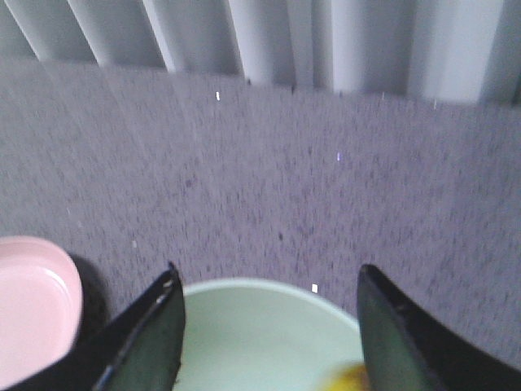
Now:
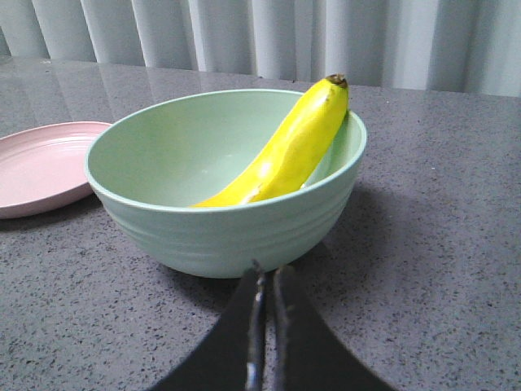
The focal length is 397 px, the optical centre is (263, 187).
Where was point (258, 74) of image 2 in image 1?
[245, 75]
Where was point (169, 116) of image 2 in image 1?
hidden
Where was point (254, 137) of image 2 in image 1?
[254, 334]
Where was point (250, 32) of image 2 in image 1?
[227, 22]
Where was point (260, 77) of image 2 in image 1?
[247, 82]
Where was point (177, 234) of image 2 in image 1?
out of view
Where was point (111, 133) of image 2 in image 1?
out of view
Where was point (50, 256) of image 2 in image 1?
out of view
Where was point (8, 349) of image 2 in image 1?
out of view
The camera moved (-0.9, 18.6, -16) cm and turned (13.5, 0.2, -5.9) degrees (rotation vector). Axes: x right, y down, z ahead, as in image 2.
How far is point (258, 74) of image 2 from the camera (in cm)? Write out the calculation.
Same point in image 1: (245, 75)
Lens distortion: small
With the camera's turn undone = (245, 75) rotated by (-13.5, -0.2, 5.9) degrees = (251, 170)
Shift in y = 170 - 74 = 96 px
Pixels from centre = 170 - 187 = -17 px
Depth = (focal length · move down - pixels from centre · move ahead) / shift = (397 · 18.6 - (-17) · (-16)) / 96 = (7384.2 - 272) / 96 = 7112.2 / 96 = 74.1 cm
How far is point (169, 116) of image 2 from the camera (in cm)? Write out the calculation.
Same point in image 1: hidden, so can't triangulate
Estimated depth ≈ 35.6 cm
